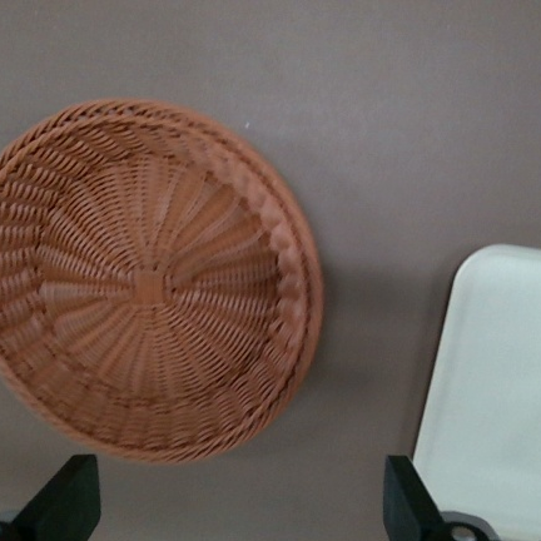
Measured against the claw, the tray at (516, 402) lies right.
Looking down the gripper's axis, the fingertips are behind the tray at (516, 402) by 246 millimeters.
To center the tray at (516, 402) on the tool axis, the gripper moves 217 millimeters right and 72 millimeters down.
